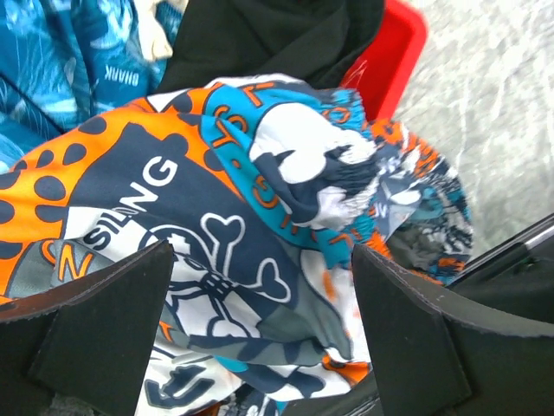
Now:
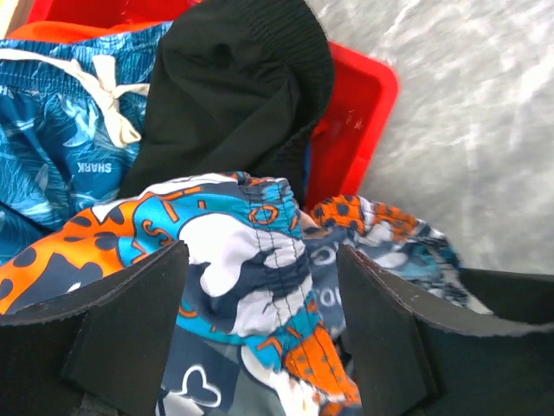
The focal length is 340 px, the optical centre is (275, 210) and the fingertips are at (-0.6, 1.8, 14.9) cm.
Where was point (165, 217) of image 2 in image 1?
[246, 103]
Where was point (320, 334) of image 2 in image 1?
[376, 237]
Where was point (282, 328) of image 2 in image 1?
[348, 227]
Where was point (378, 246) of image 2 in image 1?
[401, 179]
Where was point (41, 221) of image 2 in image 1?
[63, 122]
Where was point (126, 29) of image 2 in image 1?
out of view
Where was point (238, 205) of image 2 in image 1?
[312, 104]
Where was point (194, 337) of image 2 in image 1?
[267, 231]
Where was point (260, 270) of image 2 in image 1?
[337, 165]
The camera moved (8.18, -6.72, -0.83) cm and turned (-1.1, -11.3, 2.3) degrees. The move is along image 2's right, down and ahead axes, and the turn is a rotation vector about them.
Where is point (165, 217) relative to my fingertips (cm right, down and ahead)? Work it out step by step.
Match in image 1: (246, 103)
Lens distortion: small
Corrected for the turn = (246, 103) rotated by (1.1, 11.3, -2.3) degrees = (309, 96)
Parallax in x = 309 - 165 = 144 px
Pixels from centre = 309 - 275 = 34 px
Depth = (focal length · move right - pixels from centre · move ahead) / parallax = (340 · 8.18 - 34 · (-0.83)) / 144 = (2781.2 - (-28.22)) / 144 = 2809.42 / 144 = 19.5 cm
Right of the camera = (x - centre x) · depth / focal length = (165 - 275) · 19.5 / 340 = -6.3 cm
Down from the camera = (y - centre y) · depth / focal length = (217 - 210) · 19.5 / 340 = 0.4 cm
From the fingertips = (right, down, depth) - fingertips = (-6.3, 0.4, 19.5) - (-0.6, 1.8, 14.9) = (-5.7, -1.4, 4.6) cm
Between the fingers? no
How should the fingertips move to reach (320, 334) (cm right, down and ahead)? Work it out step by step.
Match in image 1: (376, 237)
Lens distortion: small
Corrected for the turn = (376, 237) rotated by (1.1, 11.3, -2.3) degrees = (455, 227)
Parallax in x = 455 - 320 = 135 px
Pixels from centre = 455 - 275 = 180 px
Depth = (focal length · move right - pixels from centre · move ahead) / parallax = (340 · 8.18 - 180 · (-0.83)) / 135 = (2781.2 - (-149.4)) / 135 = 2930.6 / 135 = 21.7 cm
Right of the camera = (x - centre x) · depth / focal length = (320 - 275) · 21.7 / 340 = 2.9 cm
Down from the camera = (y - centre y) · depth / focal length = (334 - 210) · 21.7 / 340 = 7.9 cm
From the fingertips = (right, down, depth) - fingertips = (2.9, 7.9, 21.7) - (-0.6, 1.8, 14.9) = (3.5, 6.1, 6.8) cm
Between the fingers? no
